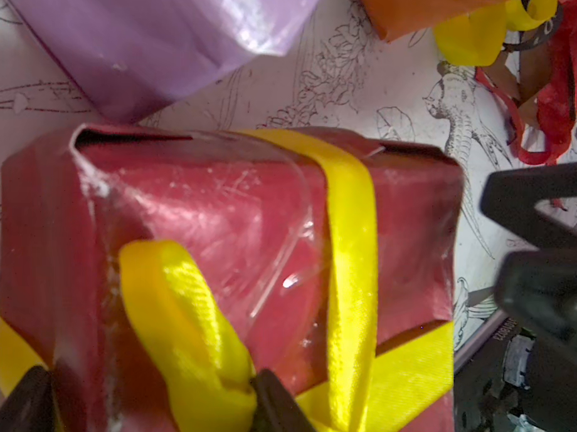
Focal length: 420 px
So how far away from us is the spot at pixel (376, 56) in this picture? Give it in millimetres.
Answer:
I'd say 258 millimetres.
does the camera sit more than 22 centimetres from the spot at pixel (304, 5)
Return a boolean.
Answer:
False
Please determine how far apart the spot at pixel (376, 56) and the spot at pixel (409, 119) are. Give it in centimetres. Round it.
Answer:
About 5 centimetres, straight-line.
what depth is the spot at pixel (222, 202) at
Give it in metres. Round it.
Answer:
The camera is 0.08 metres from the spot at pixel (222, 202).
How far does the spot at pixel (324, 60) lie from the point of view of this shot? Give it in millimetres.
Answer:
About 225 millimetres from the camera.
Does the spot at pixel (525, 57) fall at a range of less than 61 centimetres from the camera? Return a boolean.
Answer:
True
